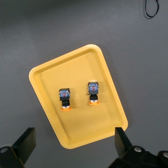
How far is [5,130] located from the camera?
547mm

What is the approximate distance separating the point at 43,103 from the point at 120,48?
1.077 feet

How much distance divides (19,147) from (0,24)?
0.504 m

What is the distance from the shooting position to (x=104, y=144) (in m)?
0.538

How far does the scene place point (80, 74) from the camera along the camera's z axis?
487 mm

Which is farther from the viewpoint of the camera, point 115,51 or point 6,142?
point 6,142

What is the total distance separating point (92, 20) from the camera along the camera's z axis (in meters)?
0.452

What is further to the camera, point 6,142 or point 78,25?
point 6,142

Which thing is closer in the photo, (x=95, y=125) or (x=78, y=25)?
(x=78, y=25)

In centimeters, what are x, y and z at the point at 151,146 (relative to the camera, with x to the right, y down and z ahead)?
(26.3, 24.3, 52.9)

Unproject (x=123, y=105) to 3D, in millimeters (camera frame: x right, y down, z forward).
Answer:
(144, 80, 503)

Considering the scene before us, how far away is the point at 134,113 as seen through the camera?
1.661 ft

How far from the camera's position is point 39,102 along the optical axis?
1.698 ft

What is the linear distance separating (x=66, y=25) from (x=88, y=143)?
45.4 centimetres

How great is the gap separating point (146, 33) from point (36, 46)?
38.0 cm

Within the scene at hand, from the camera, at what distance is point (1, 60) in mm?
492

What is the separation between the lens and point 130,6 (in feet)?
1.442

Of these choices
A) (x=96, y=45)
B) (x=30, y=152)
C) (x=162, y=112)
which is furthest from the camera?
(x=162, y=112)

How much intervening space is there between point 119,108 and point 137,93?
0.087 m

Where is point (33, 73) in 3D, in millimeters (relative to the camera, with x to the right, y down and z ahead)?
(-175, -36, 461)

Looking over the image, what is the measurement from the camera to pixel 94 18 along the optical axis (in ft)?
1.479

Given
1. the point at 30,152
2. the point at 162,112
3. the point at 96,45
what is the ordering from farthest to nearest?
the point at 162,112 > the point at 96,45 > the point at 30,152

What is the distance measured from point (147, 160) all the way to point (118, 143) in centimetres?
4.1
